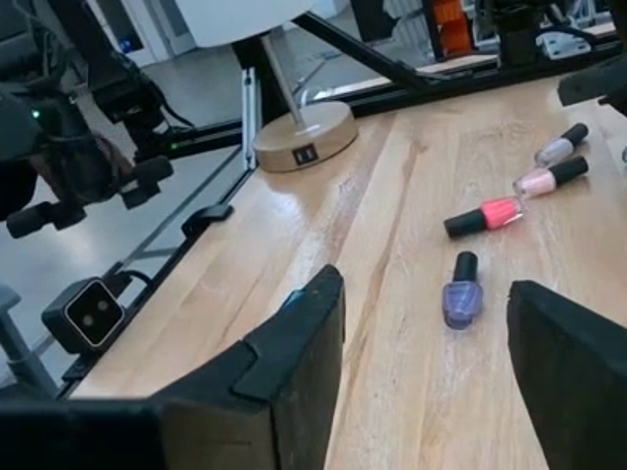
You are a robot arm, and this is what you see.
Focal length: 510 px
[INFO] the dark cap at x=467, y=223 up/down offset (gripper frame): 9 cm down
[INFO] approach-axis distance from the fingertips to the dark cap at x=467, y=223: 28 cm
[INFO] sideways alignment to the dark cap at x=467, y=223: 6 cm to the right
